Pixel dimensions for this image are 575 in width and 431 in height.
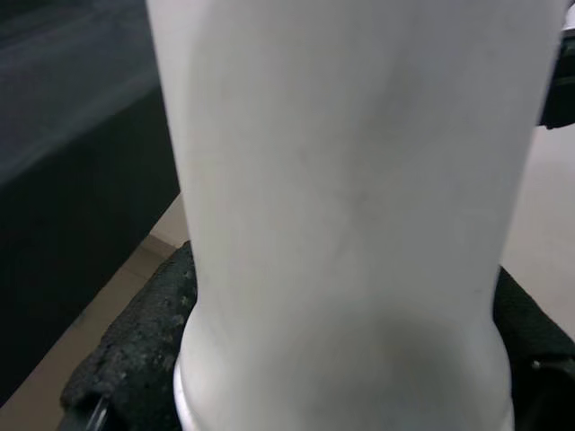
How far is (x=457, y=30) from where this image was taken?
0.05 meters

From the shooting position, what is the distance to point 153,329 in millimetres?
62

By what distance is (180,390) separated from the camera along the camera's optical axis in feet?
0.20

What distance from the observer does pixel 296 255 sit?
61 millimetres

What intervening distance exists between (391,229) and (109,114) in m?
0.18

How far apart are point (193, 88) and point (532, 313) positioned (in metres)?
0.07

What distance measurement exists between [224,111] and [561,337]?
0.221 feet

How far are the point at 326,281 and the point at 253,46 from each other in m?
0.04

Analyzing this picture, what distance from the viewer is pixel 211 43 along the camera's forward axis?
0.06 m

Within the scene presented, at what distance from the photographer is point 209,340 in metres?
0.06

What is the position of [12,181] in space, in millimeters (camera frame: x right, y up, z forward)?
(-116, 13, 151)

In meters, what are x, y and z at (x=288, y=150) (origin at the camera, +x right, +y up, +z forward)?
(0.000, 0.010, 0.056)

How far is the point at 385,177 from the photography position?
0.06 meters

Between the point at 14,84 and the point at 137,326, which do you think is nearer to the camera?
the point at 137,326

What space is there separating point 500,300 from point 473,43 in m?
0.05

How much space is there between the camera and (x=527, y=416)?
60 millimetres

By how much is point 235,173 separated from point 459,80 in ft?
0.12

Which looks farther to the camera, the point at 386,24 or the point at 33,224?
the point at 33,224

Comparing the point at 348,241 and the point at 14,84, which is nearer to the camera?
the point at 348,241

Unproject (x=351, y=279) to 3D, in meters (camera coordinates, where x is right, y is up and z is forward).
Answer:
(0.010, -0.011, 0.061)

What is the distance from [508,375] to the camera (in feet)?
0.21
